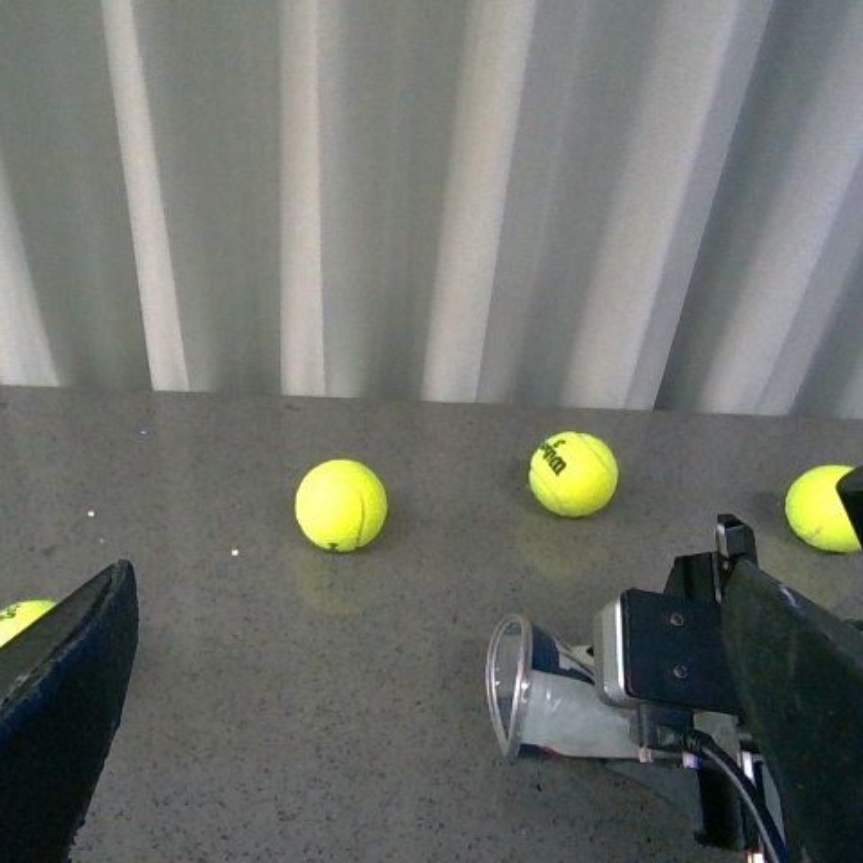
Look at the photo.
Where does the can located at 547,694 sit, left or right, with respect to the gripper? Right
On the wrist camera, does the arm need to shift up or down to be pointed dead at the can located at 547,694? Down
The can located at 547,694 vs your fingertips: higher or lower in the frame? Lower
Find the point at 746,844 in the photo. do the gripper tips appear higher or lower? Higher
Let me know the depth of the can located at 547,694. Around 0.314 metres
